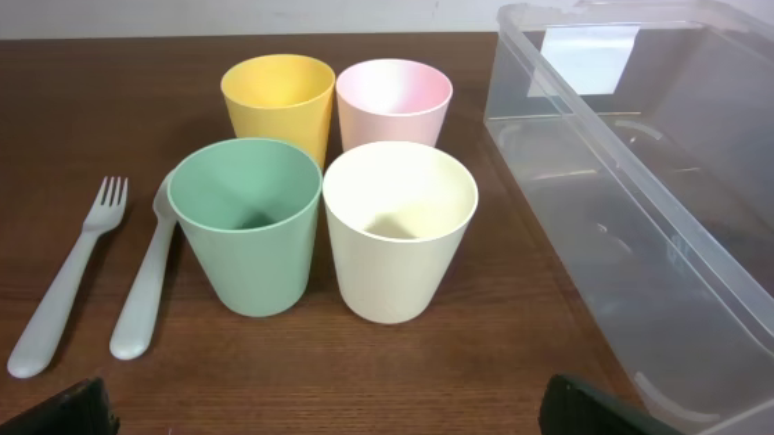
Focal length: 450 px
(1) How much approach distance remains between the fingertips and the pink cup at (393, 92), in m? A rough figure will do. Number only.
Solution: 0.27
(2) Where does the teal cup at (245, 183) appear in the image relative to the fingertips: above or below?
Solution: above
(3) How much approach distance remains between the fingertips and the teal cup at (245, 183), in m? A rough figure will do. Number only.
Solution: 0.19
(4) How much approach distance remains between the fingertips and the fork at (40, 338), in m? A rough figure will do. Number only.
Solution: 0.13
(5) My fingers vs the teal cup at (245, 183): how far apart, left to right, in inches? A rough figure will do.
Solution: left by 2
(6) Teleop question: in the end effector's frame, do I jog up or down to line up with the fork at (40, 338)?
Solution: down
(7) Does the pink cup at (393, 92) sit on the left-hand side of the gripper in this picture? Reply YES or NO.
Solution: NO
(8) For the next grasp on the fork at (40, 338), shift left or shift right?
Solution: left
